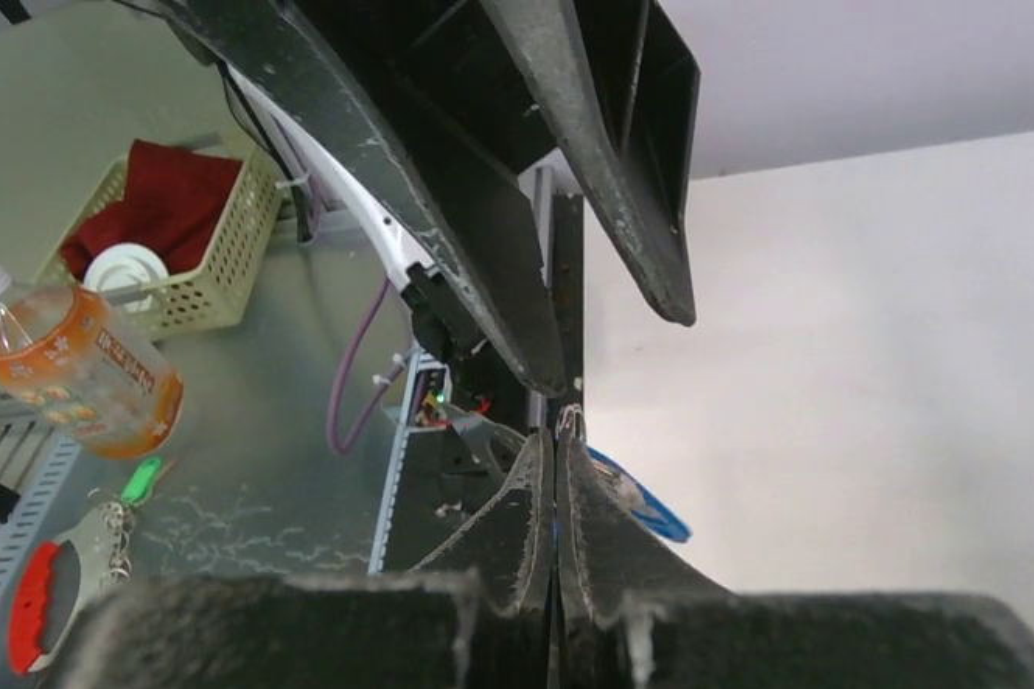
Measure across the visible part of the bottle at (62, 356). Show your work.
True span: about 10.1 cm
Opposite edges: (28, 403), (104, 301)
Span in pixels = sqrt((104 - 28)^2 + (403 - 301)^2) = 127 px
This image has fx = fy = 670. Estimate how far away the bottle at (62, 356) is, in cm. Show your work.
Distance = focal length * true span / span in pixels = 670 * 10.1 / 127 = 53.3 cm
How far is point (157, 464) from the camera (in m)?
0.610
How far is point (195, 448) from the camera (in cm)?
61.8
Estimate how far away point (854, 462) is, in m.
0.489
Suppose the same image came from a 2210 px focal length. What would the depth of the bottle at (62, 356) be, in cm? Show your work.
Distance = focal length * true span / span in pixels = 2210 * 10.1 / 127 = 175.8 cm
